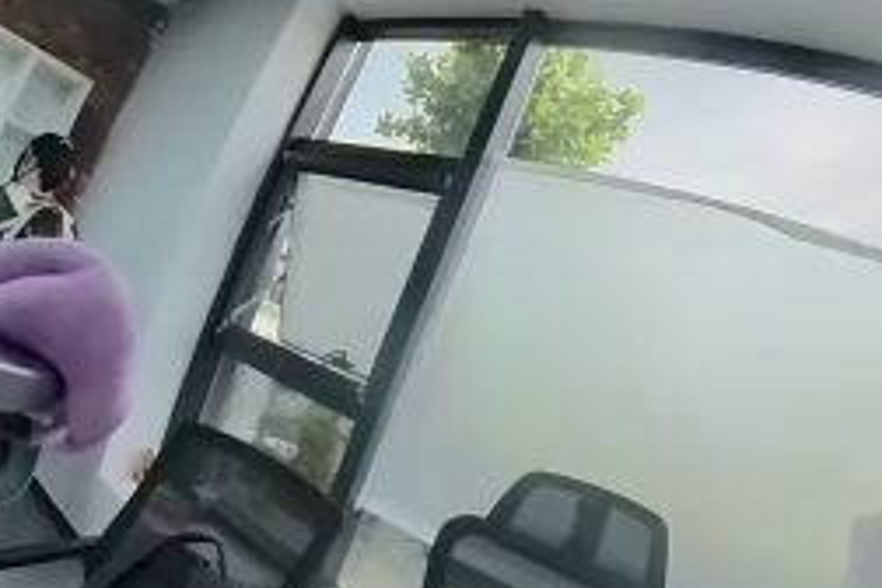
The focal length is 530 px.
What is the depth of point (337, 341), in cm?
195.8
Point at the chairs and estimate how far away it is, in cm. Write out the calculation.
Pixel: (561, 530)
Edge pixels: (441, 526), (665, 563)
Span in pixels = √((665 - 441)² + (563 - 526)²) = 227 px
Real span ≈ 44.2 cm
Depth = focal length · real span / span in pixels = 530 · 44.2 / 227 = 103.2 cm
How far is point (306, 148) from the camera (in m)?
2.081
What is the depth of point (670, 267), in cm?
146.3
